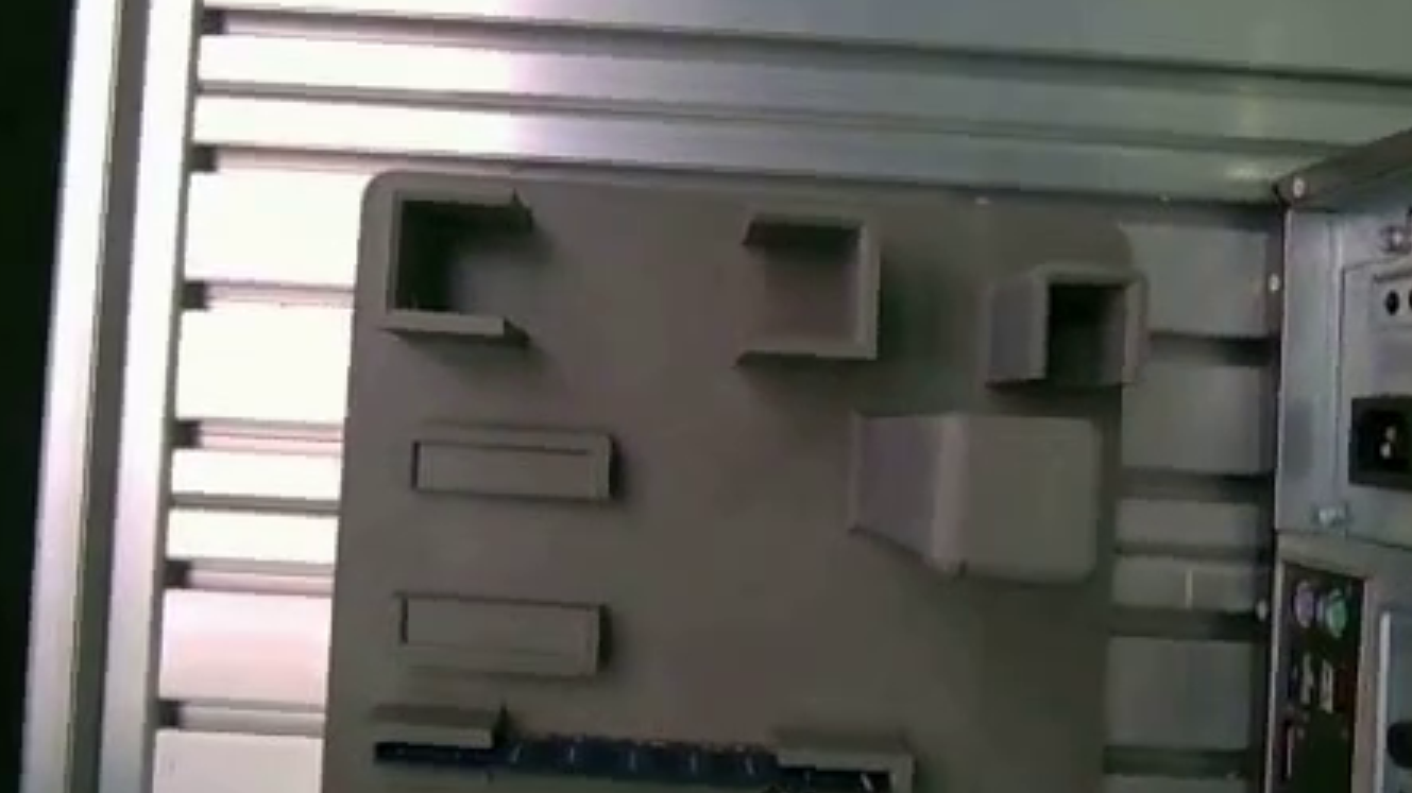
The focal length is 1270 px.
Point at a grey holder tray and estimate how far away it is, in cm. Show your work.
Pixel: (731, 479)
Edges: (341, 538), (1107, 585)
Apparent size = √((1107 - 341)² + (585 - 538)²) = 767 px
Actual size ≈ 21.6 cm
Depth = focal length × actual size / apparent size = 1270 × 21.6 / 767 = 35.8 cm
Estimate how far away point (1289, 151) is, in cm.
36.7
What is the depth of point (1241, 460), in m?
0.362
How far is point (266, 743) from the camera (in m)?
0.356
